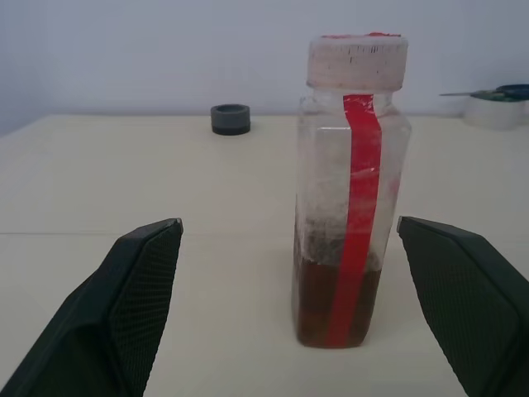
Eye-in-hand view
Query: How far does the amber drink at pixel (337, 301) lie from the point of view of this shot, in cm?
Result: 16.6
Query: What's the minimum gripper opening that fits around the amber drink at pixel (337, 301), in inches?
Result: 1.7
